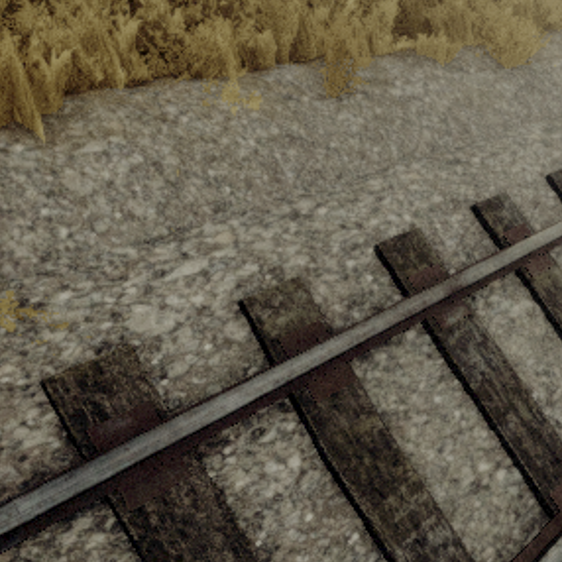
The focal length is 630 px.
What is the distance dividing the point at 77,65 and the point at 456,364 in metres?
3.04

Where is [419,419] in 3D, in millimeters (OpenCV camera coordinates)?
(800, 794, 3479)

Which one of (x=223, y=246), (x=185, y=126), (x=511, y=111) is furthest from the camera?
(x=511, y=111)

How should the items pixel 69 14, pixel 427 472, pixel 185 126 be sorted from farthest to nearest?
pixel 69 14 → pixel 185 126 → pixel 427 472

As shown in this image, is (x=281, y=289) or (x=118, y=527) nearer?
(x=118, y=527)

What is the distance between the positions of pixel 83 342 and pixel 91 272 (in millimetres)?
433

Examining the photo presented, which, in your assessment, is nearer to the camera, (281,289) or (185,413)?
(185,413)

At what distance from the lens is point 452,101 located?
5323 millimetres

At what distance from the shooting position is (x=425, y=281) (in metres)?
3.90

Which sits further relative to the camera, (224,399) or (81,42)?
(81,42)

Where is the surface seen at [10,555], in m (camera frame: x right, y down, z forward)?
(-1.02, 1.05, 2.48)

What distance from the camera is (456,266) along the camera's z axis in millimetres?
4174

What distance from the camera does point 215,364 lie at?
3.18 metres

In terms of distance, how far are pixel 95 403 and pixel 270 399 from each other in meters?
0.81

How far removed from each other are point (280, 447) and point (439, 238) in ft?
6.35

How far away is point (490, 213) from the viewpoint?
4.49 metres

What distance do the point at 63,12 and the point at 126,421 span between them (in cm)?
296

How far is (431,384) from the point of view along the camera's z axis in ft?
11.9

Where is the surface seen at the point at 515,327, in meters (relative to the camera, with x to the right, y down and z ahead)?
(1.61, 0.32, 4.13)

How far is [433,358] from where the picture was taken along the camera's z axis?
12.2ft

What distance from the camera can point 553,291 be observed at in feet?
14.3

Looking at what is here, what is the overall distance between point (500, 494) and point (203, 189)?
249cm

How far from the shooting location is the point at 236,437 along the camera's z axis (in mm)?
3030
